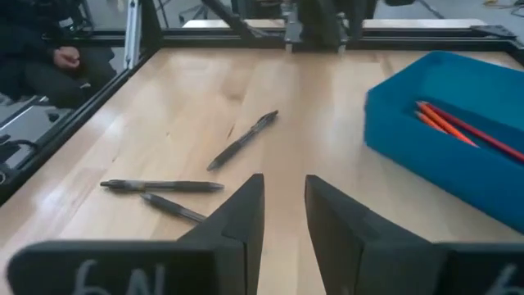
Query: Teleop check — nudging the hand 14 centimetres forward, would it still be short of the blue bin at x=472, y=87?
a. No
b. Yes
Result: b. Yes
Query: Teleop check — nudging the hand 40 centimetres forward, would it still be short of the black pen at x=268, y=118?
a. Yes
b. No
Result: b. No
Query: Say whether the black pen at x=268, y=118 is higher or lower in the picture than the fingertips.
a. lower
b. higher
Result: b. higher
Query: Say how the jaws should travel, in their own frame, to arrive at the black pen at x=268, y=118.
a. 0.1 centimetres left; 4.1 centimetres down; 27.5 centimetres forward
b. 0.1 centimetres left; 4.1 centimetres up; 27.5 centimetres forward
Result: a. 0.1 centimetres left; 4.1 centimetres down; 27.5 centimetres forward
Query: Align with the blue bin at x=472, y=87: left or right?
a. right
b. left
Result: a. right
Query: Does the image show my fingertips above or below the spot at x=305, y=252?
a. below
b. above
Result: b. above
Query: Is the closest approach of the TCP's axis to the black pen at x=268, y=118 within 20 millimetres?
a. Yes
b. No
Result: b. No
